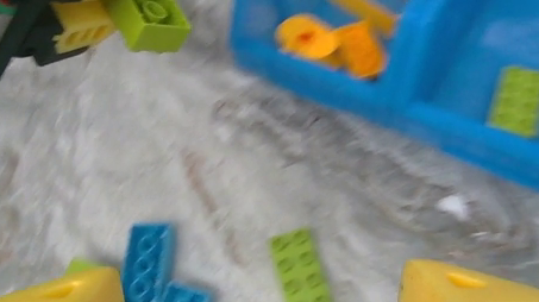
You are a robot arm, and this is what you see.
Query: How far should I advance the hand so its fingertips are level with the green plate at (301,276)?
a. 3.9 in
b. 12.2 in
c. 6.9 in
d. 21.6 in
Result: c
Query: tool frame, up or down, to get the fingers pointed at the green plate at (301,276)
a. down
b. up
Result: a
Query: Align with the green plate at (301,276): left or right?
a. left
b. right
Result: b
